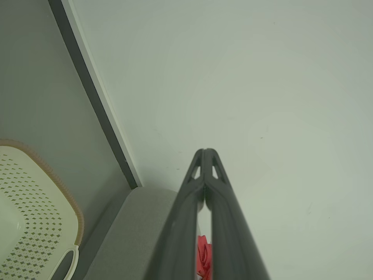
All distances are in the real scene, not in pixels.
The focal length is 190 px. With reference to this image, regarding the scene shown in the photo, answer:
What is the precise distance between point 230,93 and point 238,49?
0.111 m

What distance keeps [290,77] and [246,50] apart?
131 millimetres

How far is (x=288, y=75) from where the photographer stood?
458 mm

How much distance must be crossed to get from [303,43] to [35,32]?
2.158 feet

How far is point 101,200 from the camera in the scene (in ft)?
2.288

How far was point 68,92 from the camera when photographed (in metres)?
0.571

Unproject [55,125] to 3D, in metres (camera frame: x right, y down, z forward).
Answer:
(-0.354, -0.040, 0.531)

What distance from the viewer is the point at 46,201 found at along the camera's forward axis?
0.393m

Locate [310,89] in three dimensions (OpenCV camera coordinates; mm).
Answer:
(324, -133, 460)

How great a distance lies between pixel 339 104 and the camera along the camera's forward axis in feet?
1.508

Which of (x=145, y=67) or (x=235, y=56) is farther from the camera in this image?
(x=145, y=67)

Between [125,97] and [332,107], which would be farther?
[125,97]

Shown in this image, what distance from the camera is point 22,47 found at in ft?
1.539

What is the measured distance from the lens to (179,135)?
658mm

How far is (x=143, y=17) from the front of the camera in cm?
51.2

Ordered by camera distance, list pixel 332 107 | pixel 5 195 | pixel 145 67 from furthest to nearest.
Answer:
pixel 145 67 → pixel 332 107 → pixel 5 195

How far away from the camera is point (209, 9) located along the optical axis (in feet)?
1.521

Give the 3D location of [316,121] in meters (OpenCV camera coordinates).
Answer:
(0.371, -0.053, 0.496)

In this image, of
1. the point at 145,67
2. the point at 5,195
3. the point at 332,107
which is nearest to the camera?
the point at 5,195

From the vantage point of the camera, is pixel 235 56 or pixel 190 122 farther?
pixel 190 122

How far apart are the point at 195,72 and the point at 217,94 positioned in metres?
0.089

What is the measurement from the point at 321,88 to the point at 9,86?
756 mm

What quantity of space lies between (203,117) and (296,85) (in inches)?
10.71
